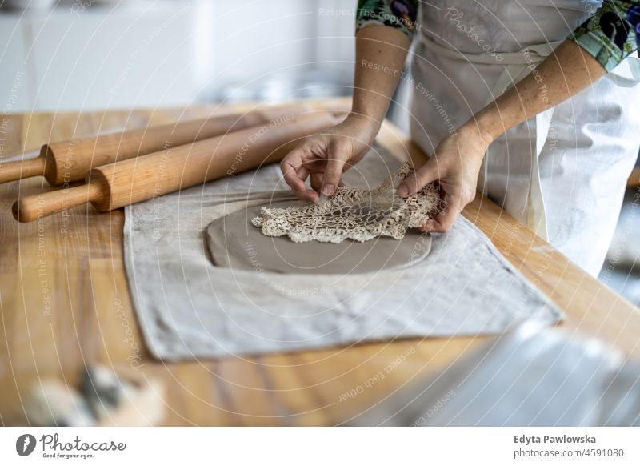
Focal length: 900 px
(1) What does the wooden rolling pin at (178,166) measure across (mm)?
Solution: 50 mm
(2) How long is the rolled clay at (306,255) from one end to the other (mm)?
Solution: 235 mm
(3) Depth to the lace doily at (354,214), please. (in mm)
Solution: 1055 mm
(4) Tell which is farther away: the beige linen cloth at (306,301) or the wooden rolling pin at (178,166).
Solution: the wooden rolling pin
